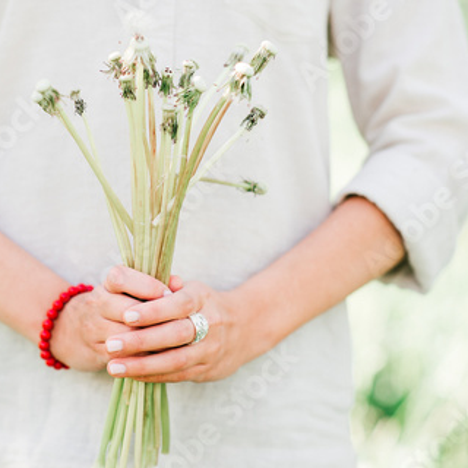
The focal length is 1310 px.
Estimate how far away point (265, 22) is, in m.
1.187
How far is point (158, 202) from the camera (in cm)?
106.7
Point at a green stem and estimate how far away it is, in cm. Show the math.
Pixel: (95, 170)
Opposite edges: (57, 106), (132, 230)
Apparent size = sqrt((132 - 57)^2 + (230 - 106)^2) = 145 px
Actual size: about 11.8 cm
Depth = focal length * actual size / apparent size = 1310 * 11.8 / 145 = 106.6 cm
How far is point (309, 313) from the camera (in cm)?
116.9
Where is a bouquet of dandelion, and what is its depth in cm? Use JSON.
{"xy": [157, 202], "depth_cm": 106.6}
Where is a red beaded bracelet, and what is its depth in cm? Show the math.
Pixel: (53, 319)
Opposite edges: (44, 361), (73, 285)
Apparent size = sqrt((73 - 44)^2 + (361 - 285)^2) = 81 px
Actual size: about 6.9 cm
Depth = focal length * actual size / apparent size = 1310 * 6.9 / 81 = 111.6 cm
